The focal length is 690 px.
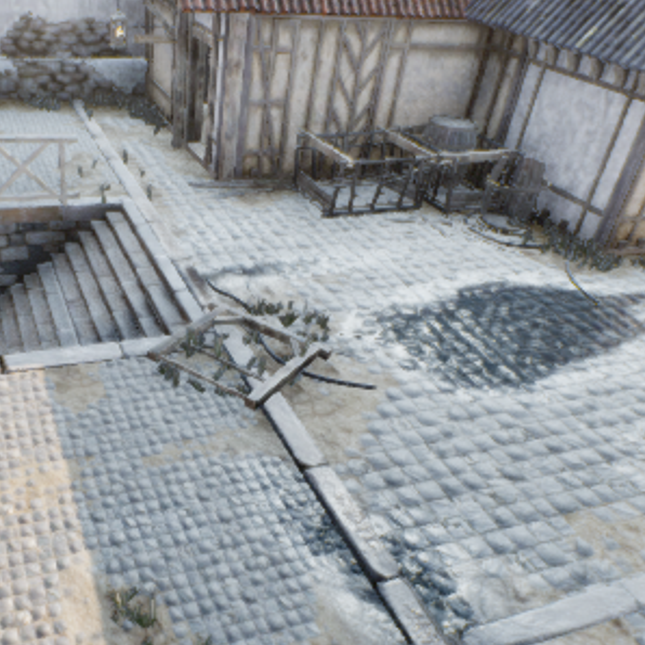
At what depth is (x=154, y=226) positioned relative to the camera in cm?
1115

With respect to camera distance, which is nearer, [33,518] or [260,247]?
[33,518]

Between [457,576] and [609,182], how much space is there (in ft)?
28.0

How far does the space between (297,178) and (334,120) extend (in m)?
1.25

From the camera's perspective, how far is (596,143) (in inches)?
497

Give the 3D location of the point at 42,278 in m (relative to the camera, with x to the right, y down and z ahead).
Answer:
(-4.84, -0.74, 11.43)

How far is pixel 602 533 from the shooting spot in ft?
22.2

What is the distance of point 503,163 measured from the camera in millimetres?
13182

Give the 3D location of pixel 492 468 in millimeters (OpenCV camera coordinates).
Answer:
(1688, 1536, 7336)

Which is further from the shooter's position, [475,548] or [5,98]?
[5,98]

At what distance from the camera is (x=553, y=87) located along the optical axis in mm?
13347

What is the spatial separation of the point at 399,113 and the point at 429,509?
9650 millimetres

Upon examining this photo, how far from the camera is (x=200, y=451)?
22.4 ft

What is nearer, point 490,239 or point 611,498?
point 611,498

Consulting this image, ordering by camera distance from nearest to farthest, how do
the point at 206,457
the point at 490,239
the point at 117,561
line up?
the point at 117,561 < the point at 206,457 < the point at 490,239

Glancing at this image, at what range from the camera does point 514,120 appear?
14214 millimetres

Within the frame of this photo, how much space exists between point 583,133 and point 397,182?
124 inches

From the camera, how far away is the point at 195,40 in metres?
13.9

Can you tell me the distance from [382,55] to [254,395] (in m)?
8.46

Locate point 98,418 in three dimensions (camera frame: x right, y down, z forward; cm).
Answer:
(-238, 103, 697)

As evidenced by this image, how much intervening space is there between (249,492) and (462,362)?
3708 millimetres

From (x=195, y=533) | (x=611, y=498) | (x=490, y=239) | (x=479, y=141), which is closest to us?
(x=195, y=533)

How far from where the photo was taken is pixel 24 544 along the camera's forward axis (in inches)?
213
